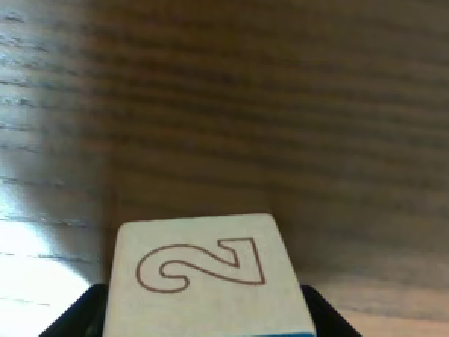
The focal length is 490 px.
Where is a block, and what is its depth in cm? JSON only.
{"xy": [210, 331], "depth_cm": 7.3}
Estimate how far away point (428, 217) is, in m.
0.096
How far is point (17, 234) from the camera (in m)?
0.091
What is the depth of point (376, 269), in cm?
10.0
